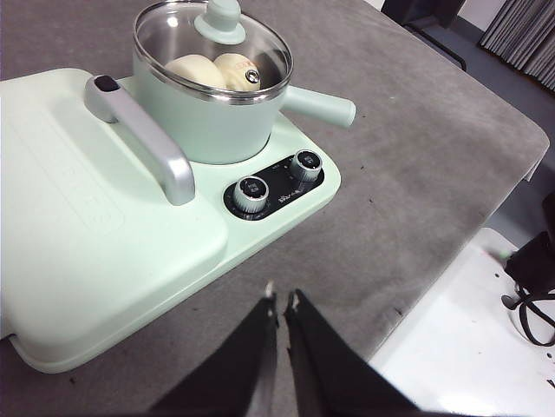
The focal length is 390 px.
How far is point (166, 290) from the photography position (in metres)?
0.303

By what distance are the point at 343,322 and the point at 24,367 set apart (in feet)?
0.922

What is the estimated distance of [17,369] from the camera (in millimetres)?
300

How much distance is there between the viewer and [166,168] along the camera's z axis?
1.022 ft

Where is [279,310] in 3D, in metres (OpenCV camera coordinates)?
(-0.004, 0.101, 0.393)

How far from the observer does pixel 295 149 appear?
1.522 ft

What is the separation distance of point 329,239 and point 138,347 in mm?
237

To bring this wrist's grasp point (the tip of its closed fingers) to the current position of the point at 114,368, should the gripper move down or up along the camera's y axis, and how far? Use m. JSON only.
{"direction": "down", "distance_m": 0.100}

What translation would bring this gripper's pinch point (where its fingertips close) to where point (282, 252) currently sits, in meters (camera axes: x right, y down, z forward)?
(-0.003, 0.019, 0.316)

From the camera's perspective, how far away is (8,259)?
0.266m

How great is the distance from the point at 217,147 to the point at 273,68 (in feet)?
0.334

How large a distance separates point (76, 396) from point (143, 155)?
20.0 cm

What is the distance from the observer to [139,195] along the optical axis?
32.6cm

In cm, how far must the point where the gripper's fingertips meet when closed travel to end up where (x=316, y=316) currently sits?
2.4

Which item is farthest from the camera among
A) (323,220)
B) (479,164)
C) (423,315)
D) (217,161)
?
(479,164)

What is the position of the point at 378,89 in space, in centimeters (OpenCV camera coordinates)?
(17.4, -22.0, 72.6)

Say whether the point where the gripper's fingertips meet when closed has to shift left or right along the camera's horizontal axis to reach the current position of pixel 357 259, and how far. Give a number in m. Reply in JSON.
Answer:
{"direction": "right", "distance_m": 0.086}

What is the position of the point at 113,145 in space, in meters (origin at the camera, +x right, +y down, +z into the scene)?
(-0.151, -0.056, 0.349)

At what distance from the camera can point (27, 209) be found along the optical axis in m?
0.291

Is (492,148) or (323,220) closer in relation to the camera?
(323,220)

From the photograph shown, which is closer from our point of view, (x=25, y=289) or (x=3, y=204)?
(x=25, y=289)

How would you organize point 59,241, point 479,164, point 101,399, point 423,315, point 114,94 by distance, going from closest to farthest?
point 59,241 < point 101,399 < point 114,94 < point 423,315 < point 479,164

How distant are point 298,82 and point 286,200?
32.4cm

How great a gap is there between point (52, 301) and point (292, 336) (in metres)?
0.215

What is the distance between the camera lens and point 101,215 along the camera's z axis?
306 mm

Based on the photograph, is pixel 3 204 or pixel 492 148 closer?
pixel 3 204

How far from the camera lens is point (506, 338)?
451mm
